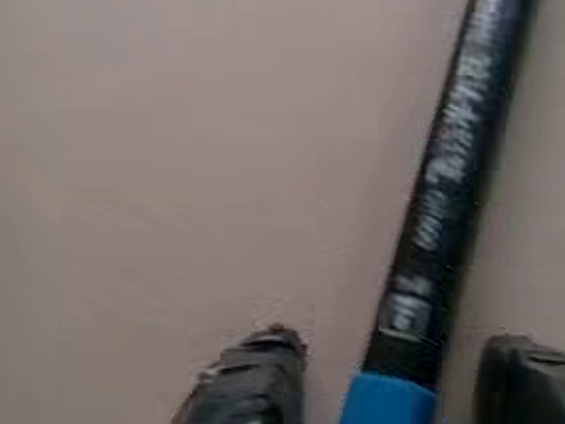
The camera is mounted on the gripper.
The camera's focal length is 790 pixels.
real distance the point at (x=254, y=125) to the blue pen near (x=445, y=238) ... 3.6 centimeters
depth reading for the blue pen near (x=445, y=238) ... 9.7 centimeters
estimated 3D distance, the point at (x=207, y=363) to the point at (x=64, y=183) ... 3.5 centimeters
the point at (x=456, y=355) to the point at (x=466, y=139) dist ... 2.8 centimeters
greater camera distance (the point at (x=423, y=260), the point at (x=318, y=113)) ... the point at (x=318, y=113)
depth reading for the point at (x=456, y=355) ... 10.3 centimeters
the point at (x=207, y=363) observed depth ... 10.5 centimeters
